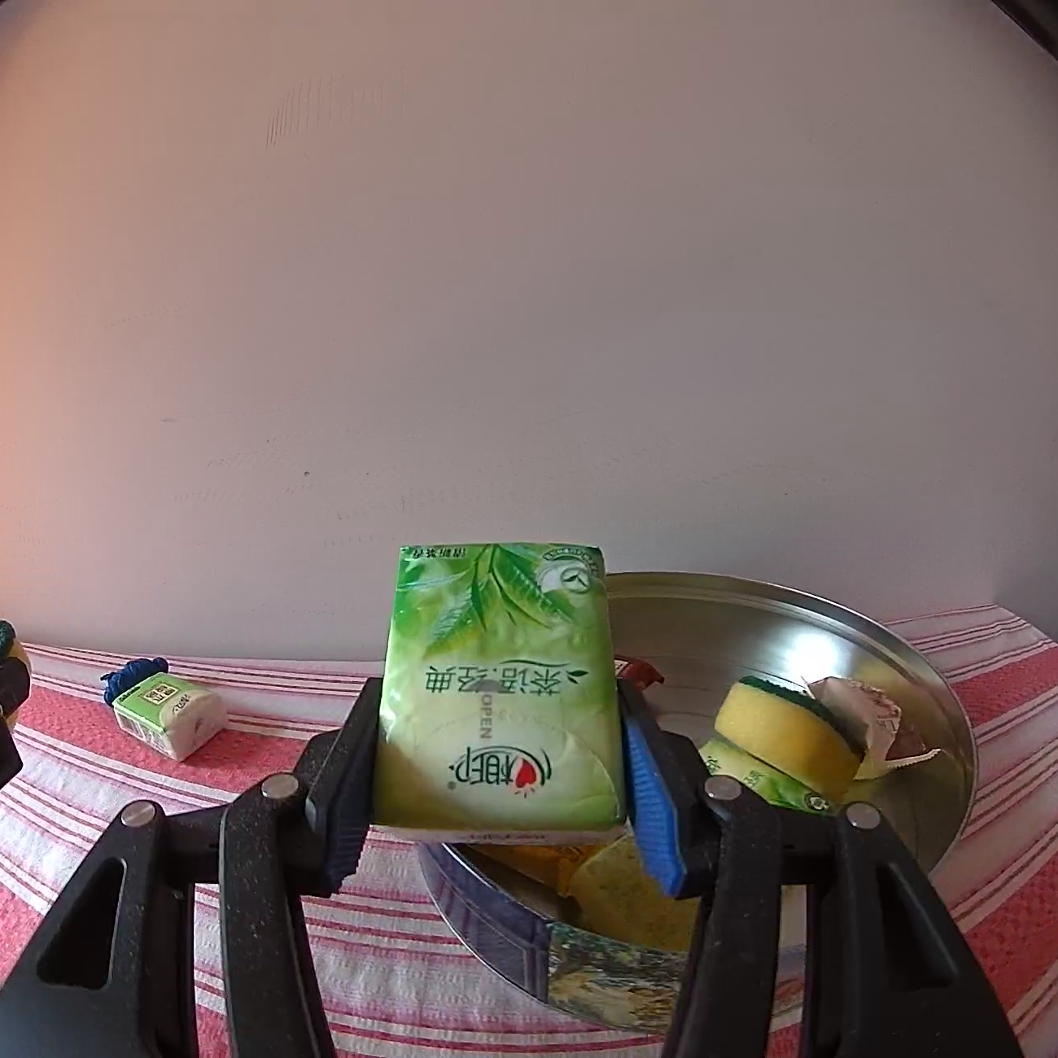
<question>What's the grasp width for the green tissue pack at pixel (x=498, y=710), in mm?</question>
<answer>50</answer>
